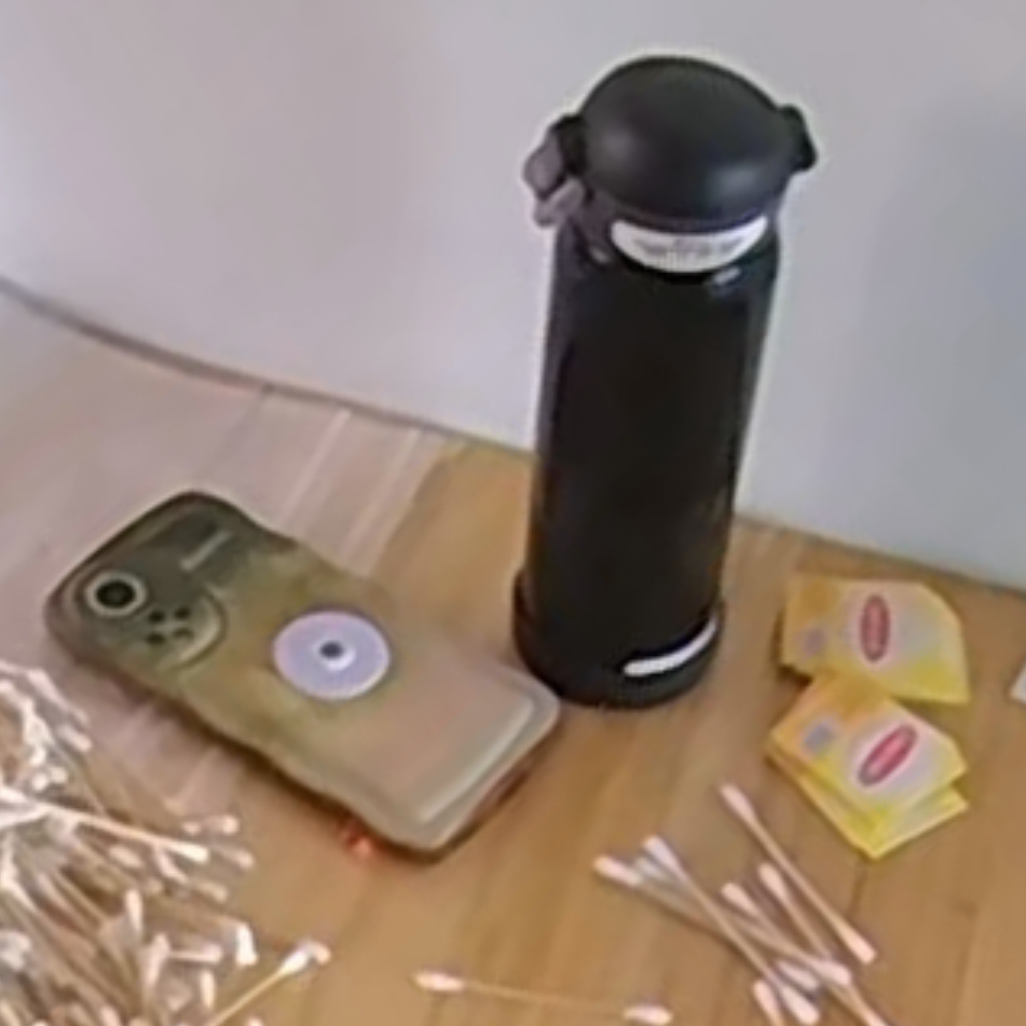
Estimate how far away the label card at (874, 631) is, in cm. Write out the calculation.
Edges: (779, 632), (966, 648)
Real size across the view ≈ 6.3 cm
Size in the image = sqrt((966 - 779)^2 + (648 - 632)^2) = 188 px
Focal length ≈ 2150 px
Depth = focal length * real size / size in the image = 2150 * 6.3 / 188 = 72.0 cm
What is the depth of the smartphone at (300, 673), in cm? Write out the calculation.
Edges: (99, 545), (511, 788)
Real size across the view ≈ 15.6 cm
Size in the image = sqrt((511 - 99)^2 + (788 - 545)^2) = 478 px
Depth = focal length * real size / size in the image = 2150 * 15.6 / 478 = 70.2 cm
